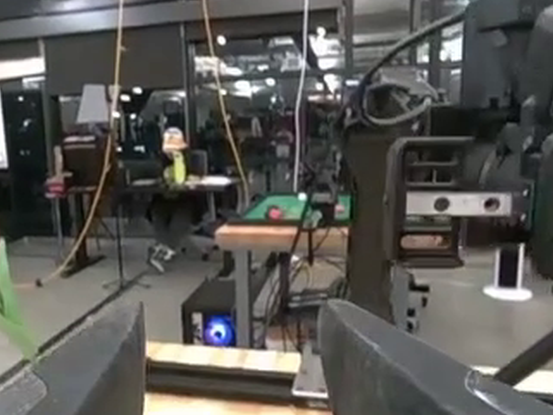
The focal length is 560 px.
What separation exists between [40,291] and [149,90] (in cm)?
213.0

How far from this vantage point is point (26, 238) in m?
5.276

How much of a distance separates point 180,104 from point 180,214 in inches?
40.29

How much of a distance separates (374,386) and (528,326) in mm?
3888

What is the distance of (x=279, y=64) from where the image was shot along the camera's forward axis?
203.07 inches

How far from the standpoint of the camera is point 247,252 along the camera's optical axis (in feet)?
7.289

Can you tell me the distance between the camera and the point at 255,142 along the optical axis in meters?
4.889

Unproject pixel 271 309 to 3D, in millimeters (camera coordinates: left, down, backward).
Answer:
(37, 527, -2907)

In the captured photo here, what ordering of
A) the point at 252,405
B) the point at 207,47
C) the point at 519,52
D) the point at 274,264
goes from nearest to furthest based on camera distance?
the point at 519,52 < the point at 252,405 < the point at 274,264 < the point at 207,47

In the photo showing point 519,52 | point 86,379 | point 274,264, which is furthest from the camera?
point 274,264

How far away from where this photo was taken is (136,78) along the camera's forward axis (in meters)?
5.135

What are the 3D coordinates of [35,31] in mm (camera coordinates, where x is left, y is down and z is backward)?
(2305, -1692, -5090)

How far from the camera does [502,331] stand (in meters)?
3.540

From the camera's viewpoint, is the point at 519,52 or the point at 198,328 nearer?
the point at 519,52

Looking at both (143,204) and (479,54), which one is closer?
(479,54)

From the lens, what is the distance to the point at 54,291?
4.092 meters

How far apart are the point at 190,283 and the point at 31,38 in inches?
114.23

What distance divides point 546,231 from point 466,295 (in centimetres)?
420.8

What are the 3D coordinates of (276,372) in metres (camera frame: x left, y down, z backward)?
(0.003, 0.255, -0.863)

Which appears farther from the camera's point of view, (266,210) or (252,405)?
(266,210)

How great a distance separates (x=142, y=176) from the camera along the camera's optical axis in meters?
4.625

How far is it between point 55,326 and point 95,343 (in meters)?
3.669

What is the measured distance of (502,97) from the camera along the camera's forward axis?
0.348 metres
